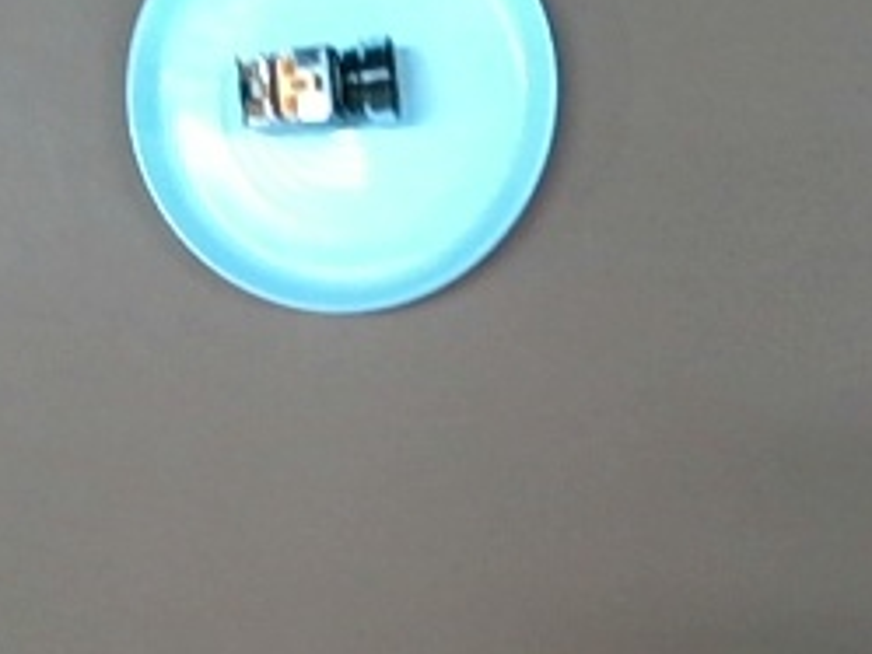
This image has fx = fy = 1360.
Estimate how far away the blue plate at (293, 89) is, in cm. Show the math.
Physical size ≈ 18.5 cm
Edges: (127, 89), (555, 89)
Size in pixels = 555 - 127 = 428 px
Distance = focal length * physical size / size in pixels = 1360 * 18.5 / 428 = 58.8 cm
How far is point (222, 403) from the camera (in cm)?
62.6
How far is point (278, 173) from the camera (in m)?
0.600
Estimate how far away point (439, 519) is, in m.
0.623
